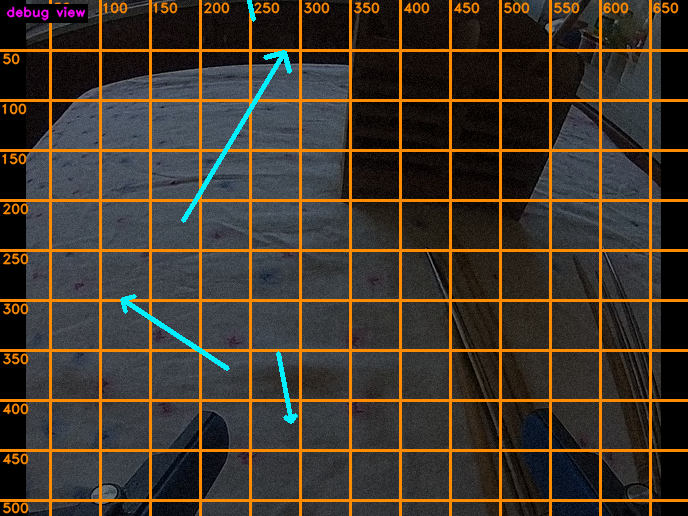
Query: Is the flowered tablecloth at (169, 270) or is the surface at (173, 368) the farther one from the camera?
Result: flowered tablecloth at (169, 270)
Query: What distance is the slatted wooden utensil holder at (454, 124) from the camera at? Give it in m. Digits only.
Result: 0.24
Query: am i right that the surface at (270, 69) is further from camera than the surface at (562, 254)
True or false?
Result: true
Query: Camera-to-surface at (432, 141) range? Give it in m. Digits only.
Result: 0.25
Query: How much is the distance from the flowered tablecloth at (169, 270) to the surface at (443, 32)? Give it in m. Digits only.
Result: 0.24
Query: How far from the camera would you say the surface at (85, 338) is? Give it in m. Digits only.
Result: 0.17
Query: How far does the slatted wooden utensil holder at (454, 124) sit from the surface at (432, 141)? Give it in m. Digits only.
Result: 0.02
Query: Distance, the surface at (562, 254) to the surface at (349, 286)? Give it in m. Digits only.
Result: 0.17
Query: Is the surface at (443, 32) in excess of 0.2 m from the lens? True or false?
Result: true
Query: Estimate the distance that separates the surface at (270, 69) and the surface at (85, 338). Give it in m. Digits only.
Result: 0.42
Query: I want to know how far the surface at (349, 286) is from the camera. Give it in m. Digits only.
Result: 0.21
